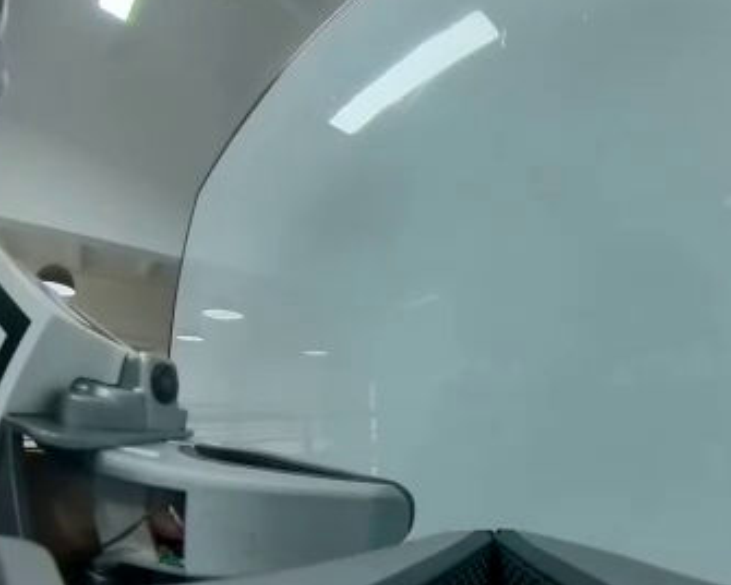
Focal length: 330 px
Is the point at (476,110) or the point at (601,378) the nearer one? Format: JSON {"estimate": "point at (601,378)"}
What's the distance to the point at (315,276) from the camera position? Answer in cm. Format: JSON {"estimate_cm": 32.0}
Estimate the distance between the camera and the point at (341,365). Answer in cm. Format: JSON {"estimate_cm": 26.7}
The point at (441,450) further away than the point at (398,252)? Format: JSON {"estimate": false}
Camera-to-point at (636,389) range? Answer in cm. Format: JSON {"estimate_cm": 10.8}
